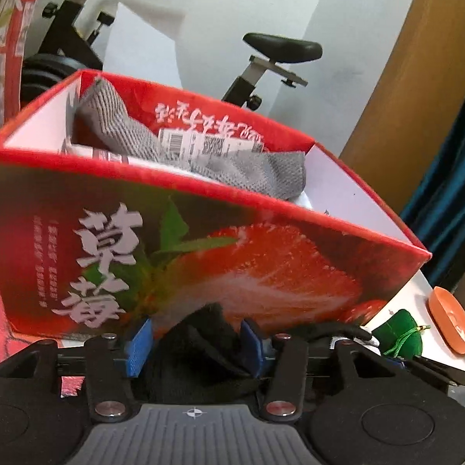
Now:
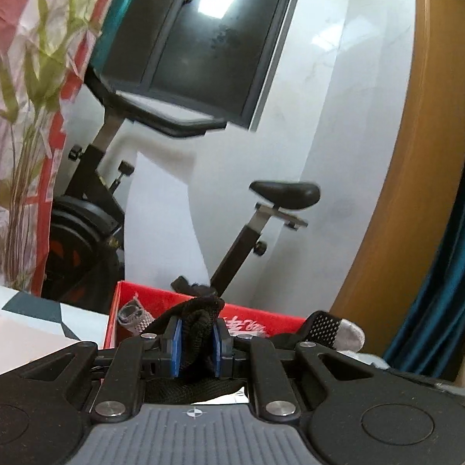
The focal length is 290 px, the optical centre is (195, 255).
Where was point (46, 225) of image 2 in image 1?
[16, 80]
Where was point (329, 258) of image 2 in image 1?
[330, 118]
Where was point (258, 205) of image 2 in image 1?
[252, 57]
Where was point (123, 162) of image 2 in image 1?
[102, 13]
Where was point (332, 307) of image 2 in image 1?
hidden
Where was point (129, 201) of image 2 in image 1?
[108, 51]
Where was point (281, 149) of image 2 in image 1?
[279, 13]
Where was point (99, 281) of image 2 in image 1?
hidden
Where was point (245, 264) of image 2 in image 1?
hidden
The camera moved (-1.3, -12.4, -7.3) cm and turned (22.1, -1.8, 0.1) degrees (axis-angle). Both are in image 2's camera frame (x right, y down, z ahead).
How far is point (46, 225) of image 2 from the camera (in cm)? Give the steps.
In image 1: (16, 80)
Lens distortion: too large to triangulate
Depth ≈ 75.1 cm
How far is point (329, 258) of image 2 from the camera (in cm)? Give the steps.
In image 1: (330, 118)
Lens distortion: too large to triangulate
Depth ≈ 91.1 cm
